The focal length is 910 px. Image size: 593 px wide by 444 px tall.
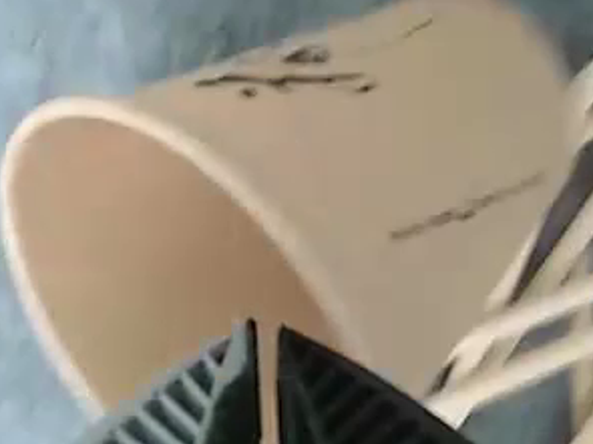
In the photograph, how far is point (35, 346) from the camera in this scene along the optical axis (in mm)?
227

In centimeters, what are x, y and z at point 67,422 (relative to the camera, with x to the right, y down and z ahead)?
(-5.7, 5.0, 23.1)

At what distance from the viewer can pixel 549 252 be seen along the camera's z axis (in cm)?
21.0

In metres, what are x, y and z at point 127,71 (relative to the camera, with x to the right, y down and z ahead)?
(-0.038, -0.034, 0.208)

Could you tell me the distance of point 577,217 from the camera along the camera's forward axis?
8.10 inches

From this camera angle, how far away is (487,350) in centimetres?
21.5

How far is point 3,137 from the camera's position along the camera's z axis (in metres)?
0.215

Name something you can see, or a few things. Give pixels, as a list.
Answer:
- paper cup (380, 137)

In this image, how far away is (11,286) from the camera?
22.4cm

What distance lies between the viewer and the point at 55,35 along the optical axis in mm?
208

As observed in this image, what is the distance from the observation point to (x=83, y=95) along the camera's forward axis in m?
0.210
